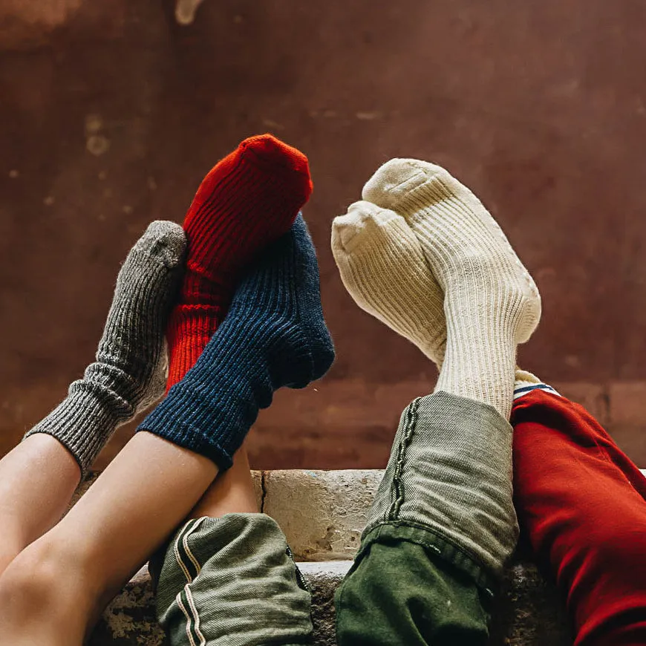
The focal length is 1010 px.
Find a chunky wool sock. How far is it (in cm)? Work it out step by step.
Position in the image: (465, 277)
Edge pixels: (416, 161), (509, 413)
Apparent size = sqrt((509 - 416)**2 + (413 - 161)**2) = 269 px
Real size ~ 31.4 cm
Distance from the camera = focal length * real size / apparent size = 1010 * 31.4 / 269 = 117.9 cm
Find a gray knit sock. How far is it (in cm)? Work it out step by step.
Position in the image: (123, 347)
Edge pixels: (76, 459), (177, 225)
Apparent size = sqrt((177 - 76)**2 + (459 - 225)**2) = 255 px
Real size ~ 30.1 cm
Distance from the camera = focal length * real size / apparent size = 1010 * 30.1 / 255 = 119.2 cm
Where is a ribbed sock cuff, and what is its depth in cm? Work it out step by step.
Position in the image: (188, 431)
Edge pixels: (157, 406), (233, 454)
Apparent size = sqrt((233 - 157)**2 + (454 - 406)**2) = 90 px
Real size ~ 8.9 cm
Distance from the camera = focal length * real size / apparent size = 1010 * 8.9 / 90 = 99.9 cm
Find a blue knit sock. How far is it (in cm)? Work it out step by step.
Position in the image: (251, 353)
Edge pixels: (188, 447), (315, 255)
Apparent size = sqrt((315 - 188)**2 + (447 - 255)**2) = 230 px
Real size ~ 25.1 cm
Distance from the camera = focal length * real size / apparent size = 1010 * 25.1 / 230 = 110.2 cm
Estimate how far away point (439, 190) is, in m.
1.28
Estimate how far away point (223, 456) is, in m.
1.00
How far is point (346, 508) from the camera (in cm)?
131.9
